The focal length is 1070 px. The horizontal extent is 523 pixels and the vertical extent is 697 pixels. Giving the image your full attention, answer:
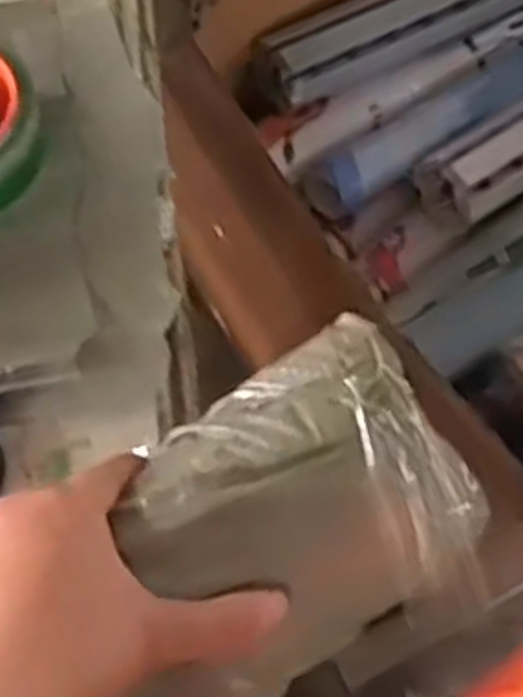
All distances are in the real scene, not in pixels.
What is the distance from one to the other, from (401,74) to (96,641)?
0.91 meters

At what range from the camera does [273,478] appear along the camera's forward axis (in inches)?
16.62

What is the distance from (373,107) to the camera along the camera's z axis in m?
1.14

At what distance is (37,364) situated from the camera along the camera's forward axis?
49.5 centimetres

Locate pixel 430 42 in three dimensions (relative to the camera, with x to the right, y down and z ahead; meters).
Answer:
(0.188, -0.340, 1.181)

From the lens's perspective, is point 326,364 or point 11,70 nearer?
point 326,364

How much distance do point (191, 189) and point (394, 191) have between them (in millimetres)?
223

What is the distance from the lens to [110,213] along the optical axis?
22.02 inches

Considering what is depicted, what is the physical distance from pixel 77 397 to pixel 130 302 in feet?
0.18

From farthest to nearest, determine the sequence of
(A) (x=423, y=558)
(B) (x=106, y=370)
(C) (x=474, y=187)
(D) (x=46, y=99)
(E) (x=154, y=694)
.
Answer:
1. (C) (x=474, y=187)
2. (D) (x=46, y=99)
3. (B) (x=106, y=370)
4. (A) (x=423, y=558)
5. (E) (x=154, y=694)

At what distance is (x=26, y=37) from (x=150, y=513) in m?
0.32

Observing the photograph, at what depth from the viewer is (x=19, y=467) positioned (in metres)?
0.52

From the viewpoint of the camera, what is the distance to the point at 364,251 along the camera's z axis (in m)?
1.13

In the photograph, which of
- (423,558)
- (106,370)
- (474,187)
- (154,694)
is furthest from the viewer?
(474,187)

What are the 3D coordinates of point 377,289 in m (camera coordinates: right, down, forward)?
(0.117, -0.060, 1.096)

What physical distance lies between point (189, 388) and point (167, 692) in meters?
0.18

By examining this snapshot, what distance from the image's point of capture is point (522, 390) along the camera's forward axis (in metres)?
1.06

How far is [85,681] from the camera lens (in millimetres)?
363

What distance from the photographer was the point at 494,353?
1.10 meters

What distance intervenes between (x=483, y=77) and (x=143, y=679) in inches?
36.68

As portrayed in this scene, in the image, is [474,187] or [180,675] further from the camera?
[474,187]

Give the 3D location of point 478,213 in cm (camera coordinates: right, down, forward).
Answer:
(21.3, -13.4, 106.2)
